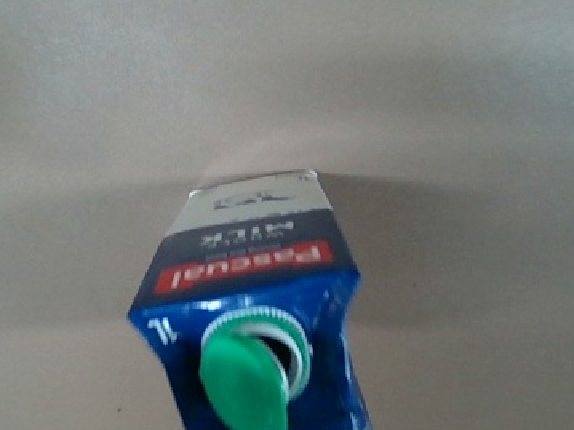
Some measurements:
The surface at column 510, row 147 is how far from the camera?
A. 602 millimetres
B. 360 millimetres
=> B. 360 millimetres
Does the surface at column 310, row 360 appear closer to the camera than the surface at column 282, row 159 in this picture?
A. No
B. Yes
=> B. Yes
How far back from the lens is the surface at column 410, row 248?
A. 370 millimetres
B. 112 millimetres
C. 204 millimetres
D. 62 millimetres
=> A. 370 millimetres
So how far away from us is the surface at column 34, row 213 in this picture?
A. 585 millimetres
B. 356 millimetres
=> B. 356 millimetres
Camera-to-surface at column 528, row 290 range?
A. 379 millimetres
B. 672 millimetres
C. 214 millimetres
D. 1192 millimetres
=> A. 379 millimetres
